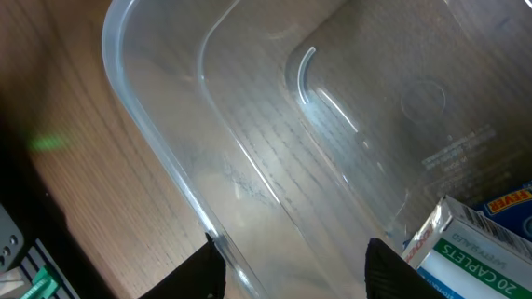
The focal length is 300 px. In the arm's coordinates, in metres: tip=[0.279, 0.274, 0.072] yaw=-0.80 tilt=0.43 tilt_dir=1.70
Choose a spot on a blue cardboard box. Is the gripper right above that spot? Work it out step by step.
Blue cardboard box: pixel (531, 208)
Where the gripper would land: (346, 188)
Error right in the picture ≈ 0.078 m
Error up in the picture ≈ 0.009 m, after correcting for the viewing angle (in raw pixels, the point is below the landing spot)
Picture right, in the arm's axes = (cos(yaw), sin(yaw)) = (cos(-0.80), sin(-0.80)) = (0.697, -0.717)
Picture up, in the arm's axes = (-sin(yaw), cos(yaw)) = (0.717, 0.697)
Move = error right · picture right + error up · picture up = 0.078 · (0.697, -0.717) + 0.009 · (0.717, 0.697) = (0.061, -0.050) m
Target = tip + move = (0.279, 0.274) + (0.061, -0.050) = (0.340, 0.224) m
Distance to move = √(0.061² + (-0.050)²) = 0.079 m
Lined up (within 0.02 m)? 0.079 ≥ 0.02, so no
